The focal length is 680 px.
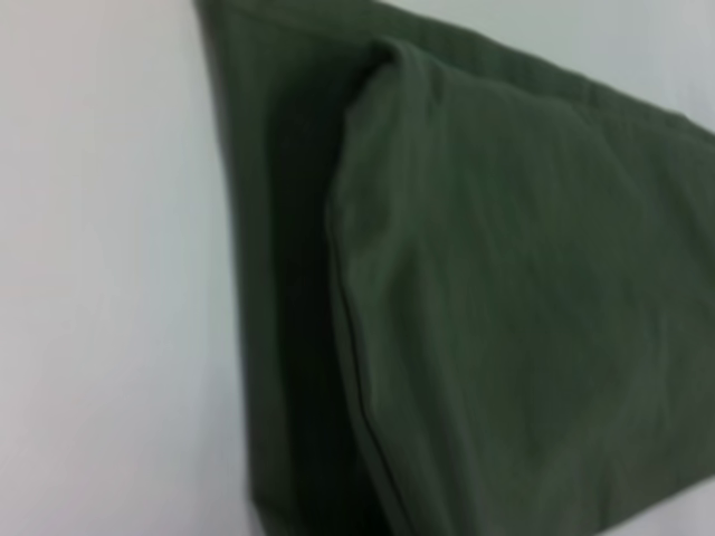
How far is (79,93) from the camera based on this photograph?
0.579 feet

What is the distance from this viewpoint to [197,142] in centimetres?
20.0

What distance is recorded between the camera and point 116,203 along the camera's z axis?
7.13 inches

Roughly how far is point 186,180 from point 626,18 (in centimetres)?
34.0

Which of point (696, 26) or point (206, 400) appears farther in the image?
point (696, 26)

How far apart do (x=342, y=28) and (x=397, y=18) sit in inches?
1.30

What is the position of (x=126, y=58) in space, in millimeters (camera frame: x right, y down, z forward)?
(-60, -58, 186)

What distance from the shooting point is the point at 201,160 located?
0.658 ft

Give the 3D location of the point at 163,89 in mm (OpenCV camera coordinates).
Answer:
(-52, -51, 193)

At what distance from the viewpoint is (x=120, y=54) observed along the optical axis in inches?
7.26

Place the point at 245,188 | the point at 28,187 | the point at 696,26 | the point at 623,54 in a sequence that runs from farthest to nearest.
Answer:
the point at 696,26 > the point at 623,54 > the point at 245,188 > the point at 28,187

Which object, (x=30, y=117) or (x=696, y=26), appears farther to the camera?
(x=696, y=26)

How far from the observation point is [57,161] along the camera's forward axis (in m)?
0.171

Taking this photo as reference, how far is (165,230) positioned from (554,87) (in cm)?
23.7

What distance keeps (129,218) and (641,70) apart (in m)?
0.368

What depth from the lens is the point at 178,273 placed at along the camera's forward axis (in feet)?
0.631

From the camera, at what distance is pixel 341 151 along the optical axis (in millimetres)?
241

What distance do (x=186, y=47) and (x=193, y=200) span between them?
4.5 centimetres

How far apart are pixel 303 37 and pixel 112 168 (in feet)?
0.291

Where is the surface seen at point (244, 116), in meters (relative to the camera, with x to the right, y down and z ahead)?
(-0.033, -0.049, 0.213)

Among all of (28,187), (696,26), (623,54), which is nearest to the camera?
(28,187)

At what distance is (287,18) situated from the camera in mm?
230

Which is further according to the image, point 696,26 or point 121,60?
point 696,26
